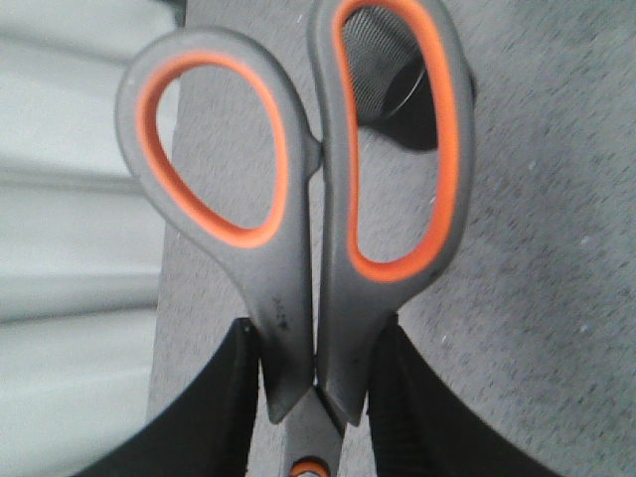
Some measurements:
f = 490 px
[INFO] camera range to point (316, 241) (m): 0.39
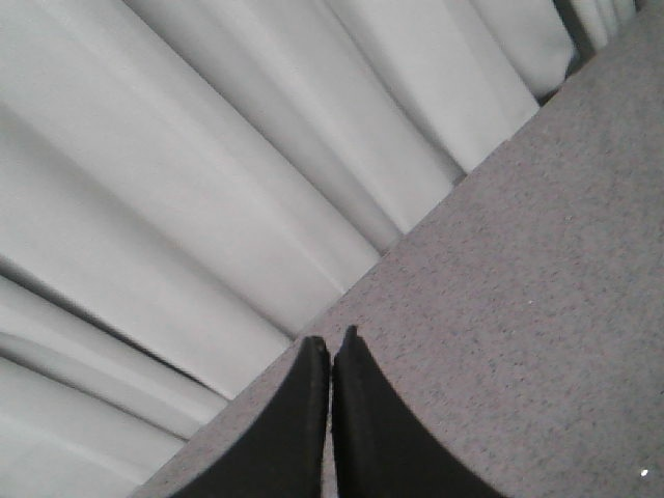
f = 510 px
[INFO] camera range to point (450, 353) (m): 0.52
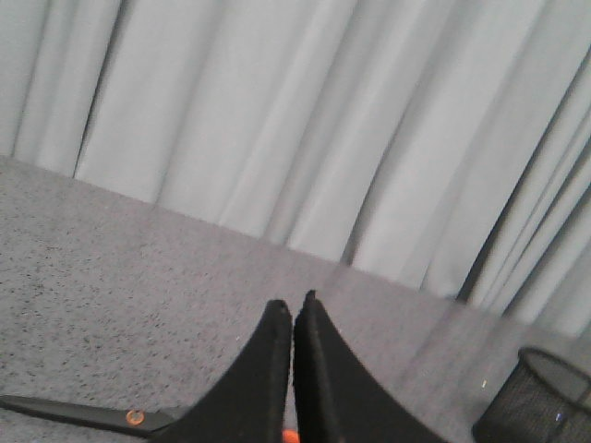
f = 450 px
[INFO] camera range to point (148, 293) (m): 0.43
